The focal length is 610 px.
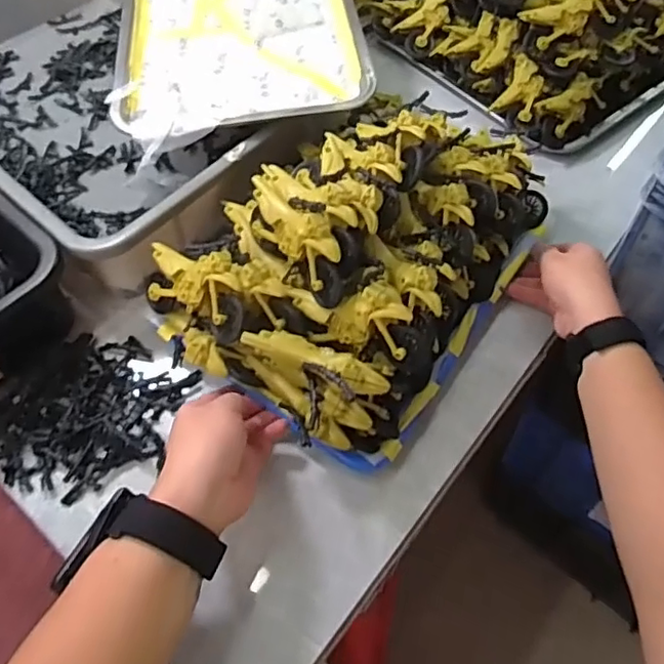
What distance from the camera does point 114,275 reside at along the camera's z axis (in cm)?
58.0

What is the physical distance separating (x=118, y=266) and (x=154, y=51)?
0.25 metres

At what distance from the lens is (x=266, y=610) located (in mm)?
470

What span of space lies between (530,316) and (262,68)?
0.38m

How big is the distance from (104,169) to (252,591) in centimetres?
47.0

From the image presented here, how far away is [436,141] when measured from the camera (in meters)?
0.54

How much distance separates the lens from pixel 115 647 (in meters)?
0.35

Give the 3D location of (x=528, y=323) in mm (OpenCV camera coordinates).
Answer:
(185, -10, 573)

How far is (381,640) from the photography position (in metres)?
1.05

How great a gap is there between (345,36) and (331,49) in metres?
0.03

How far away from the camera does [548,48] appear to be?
652 mm

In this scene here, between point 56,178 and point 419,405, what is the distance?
472 mm

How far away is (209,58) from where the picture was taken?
0.64 metres

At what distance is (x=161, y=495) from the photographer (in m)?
0.39

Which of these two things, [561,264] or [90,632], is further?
[561,264]

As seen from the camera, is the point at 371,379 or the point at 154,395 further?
the point at 154,395

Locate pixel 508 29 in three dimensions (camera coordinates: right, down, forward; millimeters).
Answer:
(215, -368, 695)

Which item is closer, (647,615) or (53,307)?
(647,615)

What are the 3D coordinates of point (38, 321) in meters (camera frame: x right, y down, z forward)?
(-0.270, -0.012, 0.570)

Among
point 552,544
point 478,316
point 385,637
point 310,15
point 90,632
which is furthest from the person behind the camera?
point 552,544

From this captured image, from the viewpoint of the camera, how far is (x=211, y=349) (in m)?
0.50

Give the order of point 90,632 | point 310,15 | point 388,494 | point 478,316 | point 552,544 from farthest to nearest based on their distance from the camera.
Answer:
point 552,544
point 310,15
point 478,316
point 388,494
point 90,632

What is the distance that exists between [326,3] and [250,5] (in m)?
0.09
